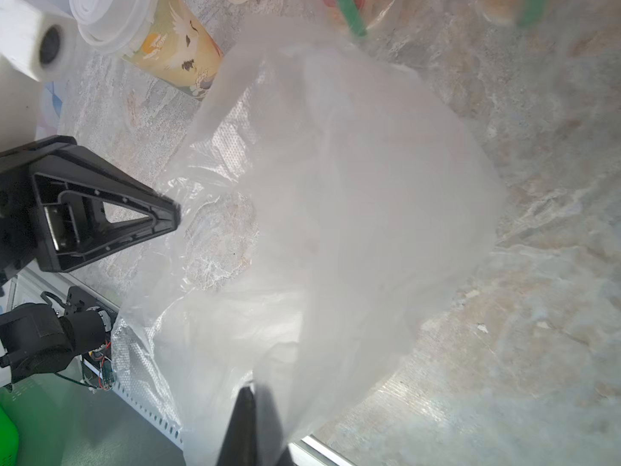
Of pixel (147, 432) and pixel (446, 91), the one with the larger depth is pixel (147, 432).
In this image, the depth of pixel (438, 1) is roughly twelve inches.
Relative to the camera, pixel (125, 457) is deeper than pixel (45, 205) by eleven inches.
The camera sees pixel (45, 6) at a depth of five inches.
